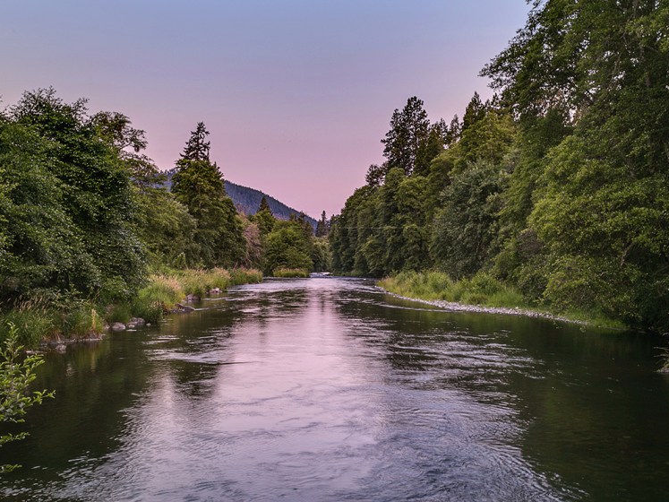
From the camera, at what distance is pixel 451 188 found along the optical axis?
151ft

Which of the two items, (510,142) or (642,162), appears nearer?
(642,162)

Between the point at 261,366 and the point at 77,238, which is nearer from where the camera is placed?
the point at 261,366

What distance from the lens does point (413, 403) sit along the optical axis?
11.4 meters

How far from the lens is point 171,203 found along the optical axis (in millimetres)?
49936

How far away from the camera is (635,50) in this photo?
1858 cm

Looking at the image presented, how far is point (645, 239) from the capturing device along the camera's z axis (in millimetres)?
16086

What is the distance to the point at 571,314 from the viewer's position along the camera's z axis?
2672 centimetres

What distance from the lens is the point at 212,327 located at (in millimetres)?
23525

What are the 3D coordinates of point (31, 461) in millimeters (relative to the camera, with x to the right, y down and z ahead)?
(-4516, 3133, 7954)

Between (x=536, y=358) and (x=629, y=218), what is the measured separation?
5.12m

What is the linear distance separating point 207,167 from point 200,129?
1459cm

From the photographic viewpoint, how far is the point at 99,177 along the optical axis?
912 inches

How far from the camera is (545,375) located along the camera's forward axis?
14149 millimetres

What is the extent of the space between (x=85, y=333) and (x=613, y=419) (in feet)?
55.4

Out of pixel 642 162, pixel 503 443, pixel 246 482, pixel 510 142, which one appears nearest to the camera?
pixel 246 482

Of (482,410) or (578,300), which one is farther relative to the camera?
(578,300)

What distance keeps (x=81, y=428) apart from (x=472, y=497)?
6.81m

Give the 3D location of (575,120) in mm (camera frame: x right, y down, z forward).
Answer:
(11396, -6165, 25329)

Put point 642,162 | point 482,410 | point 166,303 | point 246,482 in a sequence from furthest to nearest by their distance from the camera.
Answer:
point 166,303 → point 642,162 → point 482,410 → point 246,482

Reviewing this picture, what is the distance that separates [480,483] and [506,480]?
42cm

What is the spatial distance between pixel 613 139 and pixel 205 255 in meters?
51.6

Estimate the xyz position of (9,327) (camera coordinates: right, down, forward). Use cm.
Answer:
(-945, 223, 1550)
